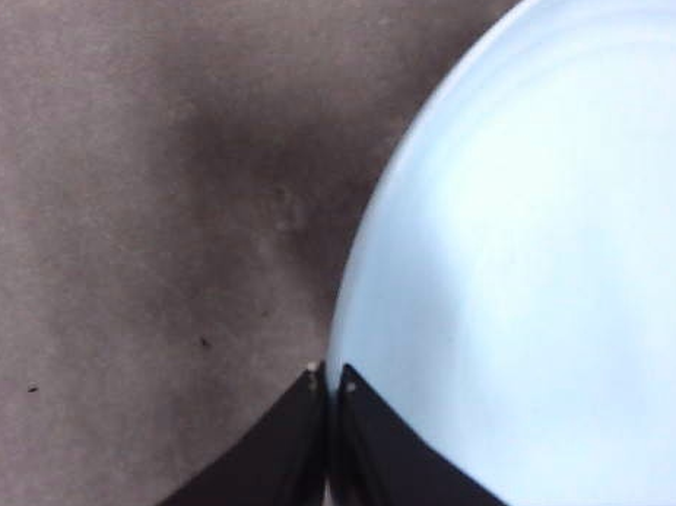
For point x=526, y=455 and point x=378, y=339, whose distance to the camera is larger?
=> I think point x=526, y=455.
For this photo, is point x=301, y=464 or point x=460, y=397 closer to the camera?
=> Point x=301, y=464, by the look of it.
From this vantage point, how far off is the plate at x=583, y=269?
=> Somewhere near 17.5 centimeters.
